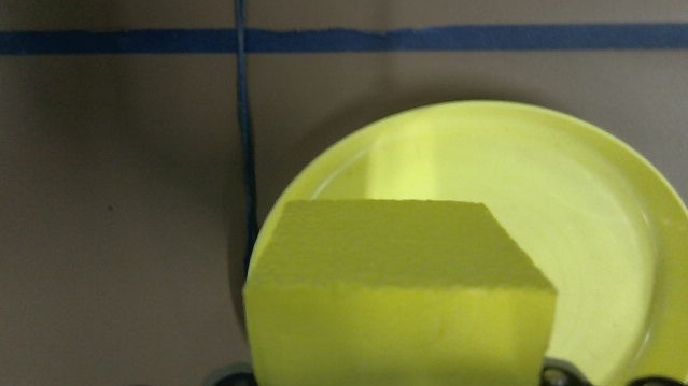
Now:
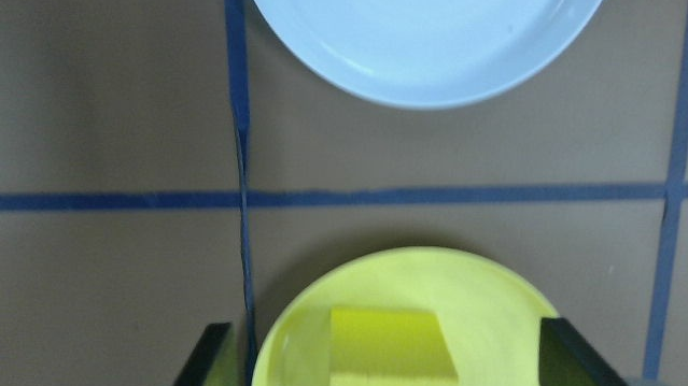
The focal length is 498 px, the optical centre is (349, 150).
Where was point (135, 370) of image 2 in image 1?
[115, 263]
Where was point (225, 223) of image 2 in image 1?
[217, 72]
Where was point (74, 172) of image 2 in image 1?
[27, 3]
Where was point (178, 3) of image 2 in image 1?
out of view
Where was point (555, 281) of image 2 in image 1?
[668, 166]
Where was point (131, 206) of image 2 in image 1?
[100, 50]
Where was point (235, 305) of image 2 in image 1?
[233, 186]
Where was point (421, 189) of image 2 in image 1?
[484, 29]
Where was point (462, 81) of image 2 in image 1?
out of view
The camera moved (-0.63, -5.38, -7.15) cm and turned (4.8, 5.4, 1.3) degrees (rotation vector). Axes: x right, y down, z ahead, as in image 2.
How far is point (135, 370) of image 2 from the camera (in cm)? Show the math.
In image 1: (115, 263)
Lens distortion: small
Corrected for the turn = (115, 263) rotated by (-4.8, -5.4, -1.3) degrees = (52, 321)
Parallax in x = 52 - 135 = -83 px
Pixels from centre = 52 - 349 = -297 px
Depth = (focal length · move right - pixels from centre · move ahead) / parallax = (498 · (-0.63) - (-297) · (-7.15)) / (-83) = (-313.74 - 2123.55) / (-83) = -2437.29 / (-83) = 29.4 cm
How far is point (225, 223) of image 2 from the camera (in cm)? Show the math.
In image 1: (217, 72)
Lens distortion: small
Corrected for the turn = (217, 72) rotated by (-4.8, -5.4, -1.3) degrees = (166, 116)
Parallax in y = 116 - 223 = -107 px
Pixels from centre = 116 - 150 = -34 px
Depth = (focal length · move down - pixels from centre · move ahead) / parallax = (498 · (-5.38) - (-34) · (-7.15)) / (-107) = (-2679.24 - 243.1) / (-107) = -2922.34 / (-107) = 27.3 cm
